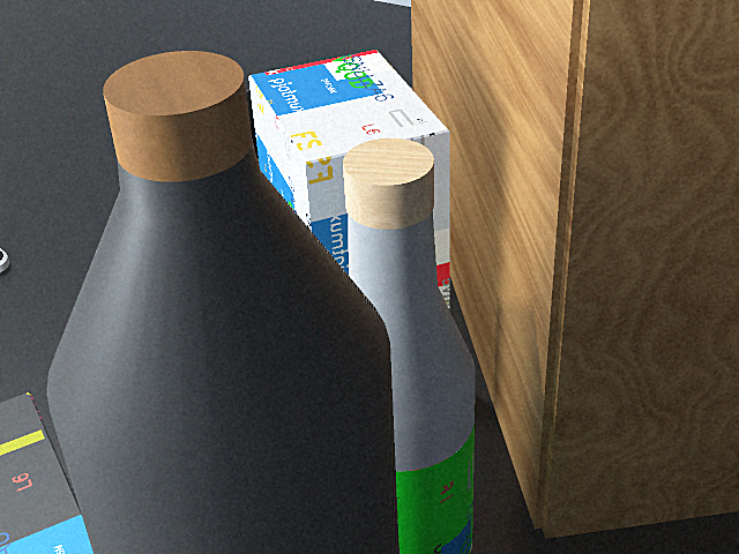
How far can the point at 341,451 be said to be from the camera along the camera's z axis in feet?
0.841

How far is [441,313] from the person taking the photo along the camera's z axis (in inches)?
15.21

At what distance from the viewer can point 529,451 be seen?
51.3 centimetres

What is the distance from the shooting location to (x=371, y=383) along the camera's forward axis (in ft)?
0.864

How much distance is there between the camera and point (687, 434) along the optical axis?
19.18 inches

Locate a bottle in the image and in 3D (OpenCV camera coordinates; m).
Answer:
(417, 342), at (0.017, 0.023, 0.380)

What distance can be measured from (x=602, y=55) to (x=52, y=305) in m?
0.429

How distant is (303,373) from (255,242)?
0.105ft

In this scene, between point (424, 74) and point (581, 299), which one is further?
point (424, 74)

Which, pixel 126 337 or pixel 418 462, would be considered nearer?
pixel 126 337

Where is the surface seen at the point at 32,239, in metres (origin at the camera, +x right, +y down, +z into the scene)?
(-0.230, -0.026, 0.740)

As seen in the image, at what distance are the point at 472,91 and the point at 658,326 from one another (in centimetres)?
16.6

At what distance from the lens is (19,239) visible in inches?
29.15

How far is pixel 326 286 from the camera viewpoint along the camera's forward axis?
25.7 cm

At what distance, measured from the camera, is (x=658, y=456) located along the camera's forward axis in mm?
493

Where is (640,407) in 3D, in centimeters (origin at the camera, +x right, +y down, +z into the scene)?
(11.8, 5.7, 47.3)

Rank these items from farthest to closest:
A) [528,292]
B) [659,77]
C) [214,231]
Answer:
[528,292] → [659,77] → [214,231]

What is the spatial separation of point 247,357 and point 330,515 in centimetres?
5.0
